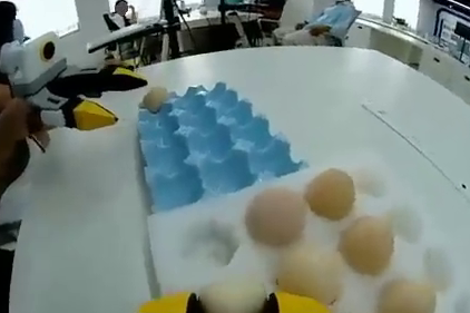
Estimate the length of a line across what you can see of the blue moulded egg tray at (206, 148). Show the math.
Real span ≈ 14.6 cm
Edges: (142, 159), (269, 123)
Apparent span = sqrt((269 - 142)^2 + (159 - 123)^2) = 132 px
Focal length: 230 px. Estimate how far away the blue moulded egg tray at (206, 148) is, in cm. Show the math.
Depth = focal length * real span / apparent span = 230 * 14.6 / 132 = 25.4 cm
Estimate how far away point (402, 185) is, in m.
0.185
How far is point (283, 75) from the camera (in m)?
0.469
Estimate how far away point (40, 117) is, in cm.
19.5
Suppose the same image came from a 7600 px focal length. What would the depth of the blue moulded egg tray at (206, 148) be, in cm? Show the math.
Depth = focal length * real span / apparent span = 7600 * 14.6 / 132 = 840.6 cm
